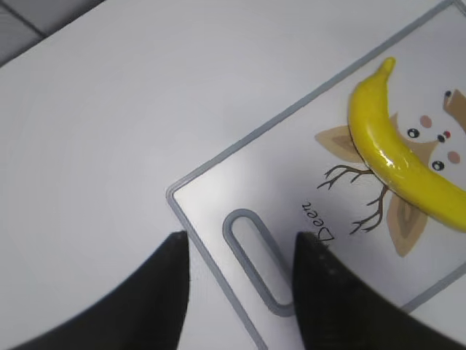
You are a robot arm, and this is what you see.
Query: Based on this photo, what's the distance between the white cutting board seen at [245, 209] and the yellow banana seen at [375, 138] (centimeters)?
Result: The distance separating the white cutting board seen at [245, 209] and the yellow banana seen at [375, 138] is roughly 14 centimeters.
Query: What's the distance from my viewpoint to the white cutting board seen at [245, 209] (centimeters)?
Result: The camera sees the white cutting board seen at [245, 209] at a depth of 35 centimeters.
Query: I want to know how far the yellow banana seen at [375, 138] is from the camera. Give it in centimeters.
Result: From the look of it, the yellow banana seen at [375, 138] is 32 centimeters from the camera.
